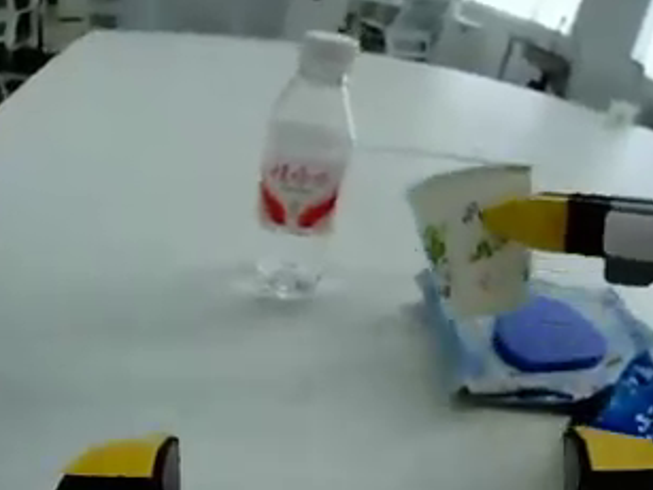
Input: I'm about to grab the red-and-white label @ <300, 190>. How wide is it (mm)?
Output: roughly 46 mm
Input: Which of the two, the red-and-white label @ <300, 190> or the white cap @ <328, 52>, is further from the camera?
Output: The red-and-white label is the farther one.
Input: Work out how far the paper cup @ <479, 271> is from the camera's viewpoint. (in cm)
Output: Its depth is about 24.2 cm.
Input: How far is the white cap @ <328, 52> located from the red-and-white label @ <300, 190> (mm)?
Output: That's roughly 81 mm.
